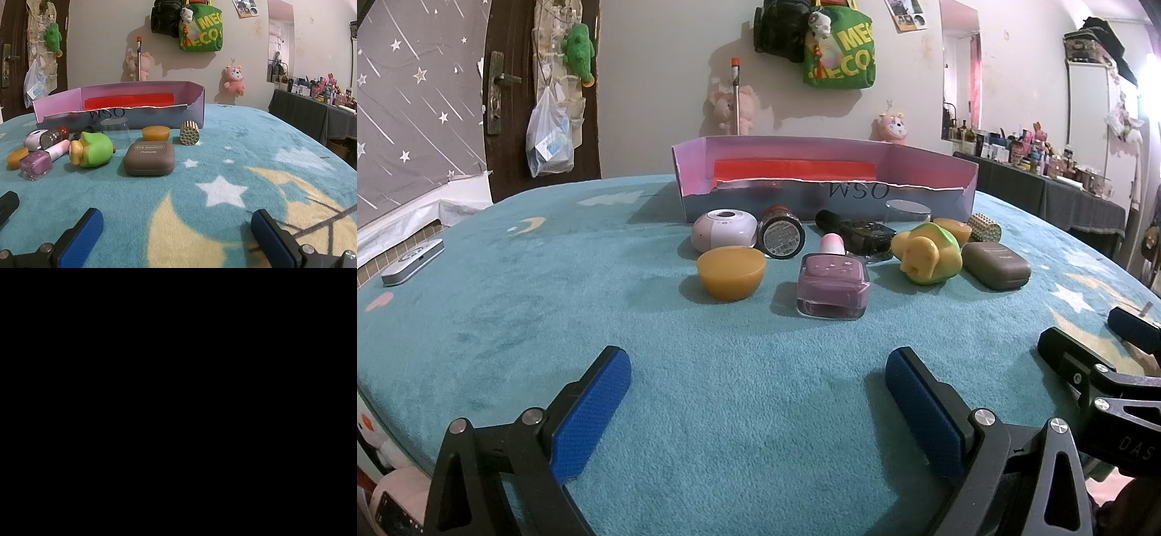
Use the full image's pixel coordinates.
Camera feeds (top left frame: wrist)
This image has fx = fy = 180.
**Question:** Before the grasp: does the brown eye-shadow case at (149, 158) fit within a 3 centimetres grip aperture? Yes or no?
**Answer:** No.

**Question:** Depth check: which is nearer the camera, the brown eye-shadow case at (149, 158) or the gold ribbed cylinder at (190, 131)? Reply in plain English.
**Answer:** The brown eye-shadow case, I think.

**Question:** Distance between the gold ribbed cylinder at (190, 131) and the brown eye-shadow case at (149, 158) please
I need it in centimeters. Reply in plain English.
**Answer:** roughly 8.1 centimetres

